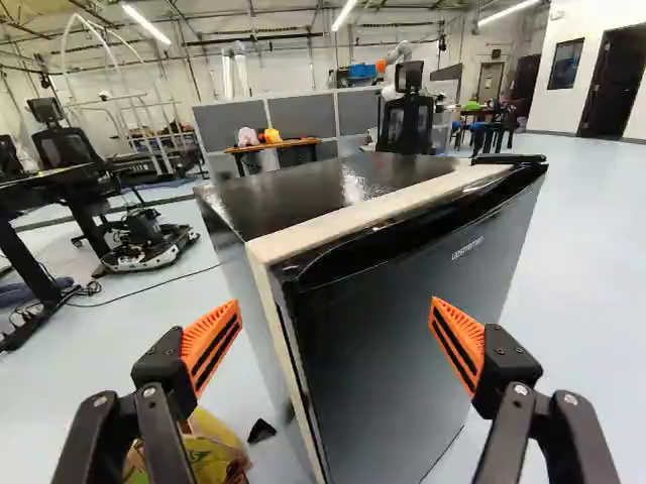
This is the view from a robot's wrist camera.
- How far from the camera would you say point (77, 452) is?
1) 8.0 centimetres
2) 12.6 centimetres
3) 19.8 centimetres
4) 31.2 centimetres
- 1
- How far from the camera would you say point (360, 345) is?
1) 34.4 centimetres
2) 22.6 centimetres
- 2
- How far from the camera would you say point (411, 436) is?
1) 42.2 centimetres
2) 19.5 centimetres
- 1
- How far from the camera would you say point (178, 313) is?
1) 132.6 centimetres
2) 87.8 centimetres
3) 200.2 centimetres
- 1
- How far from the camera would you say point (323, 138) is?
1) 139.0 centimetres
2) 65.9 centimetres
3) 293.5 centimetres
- 3
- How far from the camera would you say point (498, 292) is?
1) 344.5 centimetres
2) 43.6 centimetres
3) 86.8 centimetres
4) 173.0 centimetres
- 2
